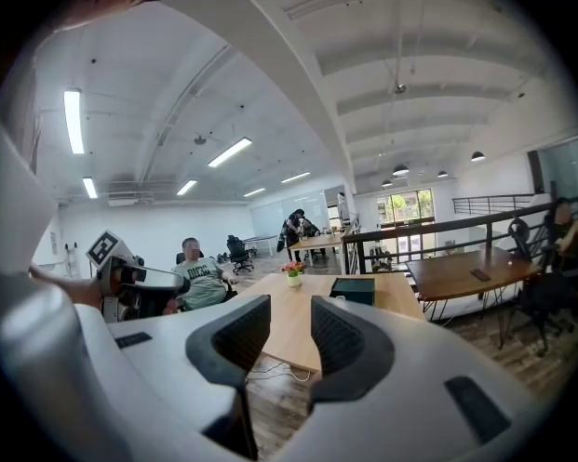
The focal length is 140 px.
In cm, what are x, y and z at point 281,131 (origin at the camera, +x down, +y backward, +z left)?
(-268.2, -329.4, 20.8)

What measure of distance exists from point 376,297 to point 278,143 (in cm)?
448.1

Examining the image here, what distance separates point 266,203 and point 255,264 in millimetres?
3239

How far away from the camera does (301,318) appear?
2.178 feet

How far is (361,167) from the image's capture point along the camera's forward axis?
5.540 m

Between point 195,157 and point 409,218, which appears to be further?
point 409,218

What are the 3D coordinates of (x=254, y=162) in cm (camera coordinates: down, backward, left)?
(-252.5, -475.0, 126.7)

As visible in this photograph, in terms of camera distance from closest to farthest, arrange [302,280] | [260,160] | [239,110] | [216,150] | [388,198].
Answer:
[302,280] < [239,110] < [216,150] < [260,160] < [388,198]

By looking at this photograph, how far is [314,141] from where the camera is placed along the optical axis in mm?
3967

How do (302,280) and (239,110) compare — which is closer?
(302,280)

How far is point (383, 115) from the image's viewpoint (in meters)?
2.547

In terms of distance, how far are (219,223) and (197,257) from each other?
5.165 m

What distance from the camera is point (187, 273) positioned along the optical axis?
1.321 meters

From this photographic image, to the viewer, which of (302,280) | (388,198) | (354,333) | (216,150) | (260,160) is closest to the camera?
(354,333)

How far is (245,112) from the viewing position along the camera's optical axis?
2396 mm

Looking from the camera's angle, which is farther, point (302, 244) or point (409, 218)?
point (409, 218)

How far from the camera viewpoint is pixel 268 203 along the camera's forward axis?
6.766m

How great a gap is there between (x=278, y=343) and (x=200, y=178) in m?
6.069

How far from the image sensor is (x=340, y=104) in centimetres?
255.6

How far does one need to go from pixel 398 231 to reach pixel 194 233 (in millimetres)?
6377

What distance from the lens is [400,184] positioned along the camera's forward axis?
17.105 feet

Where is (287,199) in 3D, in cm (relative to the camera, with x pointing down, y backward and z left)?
(-146.5, -636.4, 8.8)

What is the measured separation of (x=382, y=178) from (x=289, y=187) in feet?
14.463
